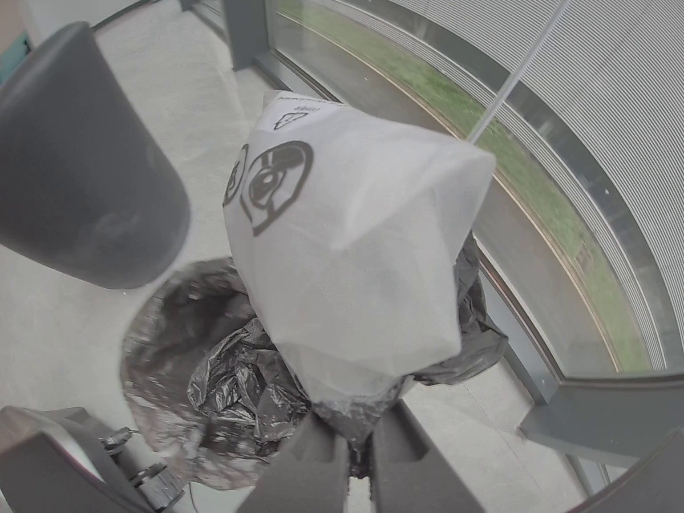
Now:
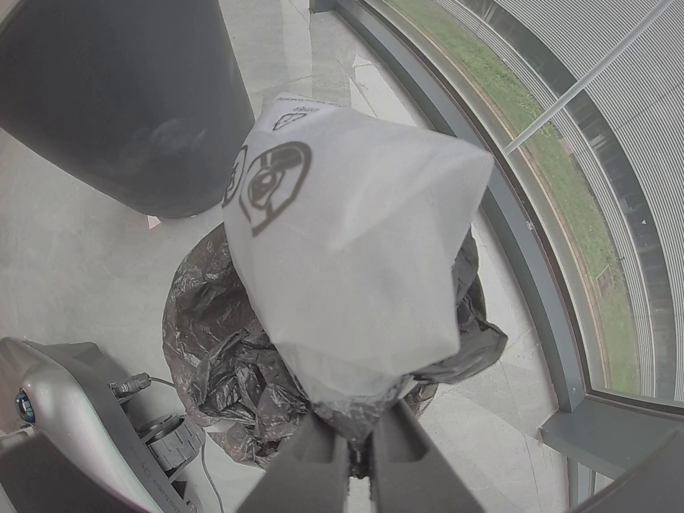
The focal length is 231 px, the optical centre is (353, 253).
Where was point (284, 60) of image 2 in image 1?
[212, 125]
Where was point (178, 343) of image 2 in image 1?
[128, 390]
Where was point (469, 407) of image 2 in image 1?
[431, 420]
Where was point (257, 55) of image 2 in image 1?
[188, 124]
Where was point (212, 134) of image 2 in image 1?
[145, 216]
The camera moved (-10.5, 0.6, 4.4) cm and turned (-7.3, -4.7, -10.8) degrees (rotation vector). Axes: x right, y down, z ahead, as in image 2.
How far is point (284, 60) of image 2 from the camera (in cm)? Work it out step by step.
Same point in image 1: (212, 125)
Lens distortion: too large to triangulate
Depth ≈ 51.1 cm
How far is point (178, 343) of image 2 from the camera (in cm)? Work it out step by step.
Same point in image 1: (128, 390)
Lens distortion: too large to triangulate
Depth ≈ 14.8 cm
